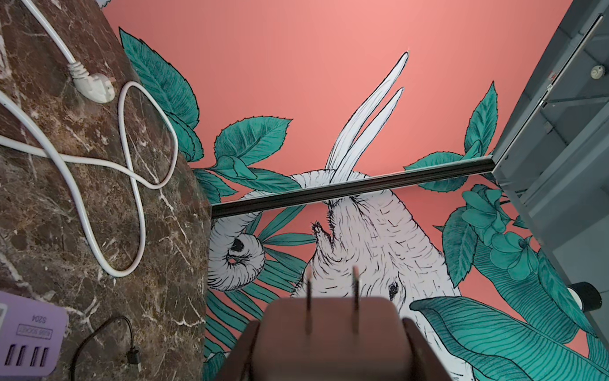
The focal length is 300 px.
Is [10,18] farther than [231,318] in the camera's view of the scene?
No

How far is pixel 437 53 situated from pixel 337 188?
485mm

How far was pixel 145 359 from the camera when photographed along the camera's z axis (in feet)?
1.57

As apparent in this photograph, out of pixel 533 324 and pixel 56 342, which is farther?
pixel 533 324

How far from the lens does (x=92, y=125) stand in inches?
16.07

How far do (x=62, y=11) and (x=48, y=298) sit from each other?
0.31 metres

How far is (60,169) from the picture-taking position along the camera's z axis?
0.33 m

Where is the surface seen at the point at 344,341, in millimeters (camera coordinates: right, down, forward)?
(11, 36, 80)

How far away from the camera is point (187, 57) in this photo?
1.895 feet

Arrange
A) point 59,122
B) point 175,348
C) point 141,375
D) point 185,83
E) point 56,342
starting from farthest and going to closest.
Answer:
point 185,83 → point 175,348 → point 141,375 → point 59,122 → point 56,342

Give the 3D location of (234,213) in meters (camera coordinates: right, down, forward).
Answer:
(-0.218, 0.065, 0.980)

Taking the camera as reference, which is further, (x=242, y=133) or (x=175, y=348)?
(x=242, y=133)

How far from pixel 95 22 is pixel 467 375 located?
3.151 ft

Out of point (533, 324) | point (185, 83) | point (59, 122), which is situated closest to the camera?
point (59, 122)

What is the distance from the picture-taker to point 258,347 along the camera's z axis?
0.264ft

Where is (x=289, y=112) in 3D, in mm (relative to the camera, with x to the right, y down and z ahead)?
(-35, -181, 723)

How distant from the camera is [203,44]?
56.0cm

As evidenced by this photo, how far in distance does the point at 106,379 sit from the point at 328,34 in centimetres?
60.1

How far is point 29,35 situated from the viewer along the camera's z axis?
1.059ft

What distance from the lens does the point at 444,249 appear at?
0.86m

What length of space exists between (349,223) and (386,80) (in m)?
0.43

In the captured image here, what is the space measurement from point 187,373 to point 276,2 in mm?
665

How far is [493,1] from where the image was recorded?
560 millimetres
